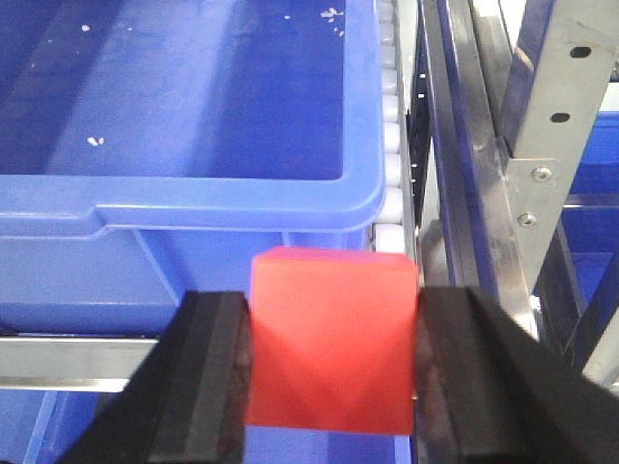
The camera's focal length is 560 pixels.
1. I'd like to know which is nearer the camera: the open blue bin at 359,166 or the red block at 333,337. Answer in JSON.
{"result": "red block"}
2. Would a 2 in slot accommodate the red block at 333,337 widthwise? Answer in JSON.
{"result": true}
3. Give me the range from the camera to the shelf at 499,166. Measure in inches. Answer in JSON.
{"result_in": 16.6}
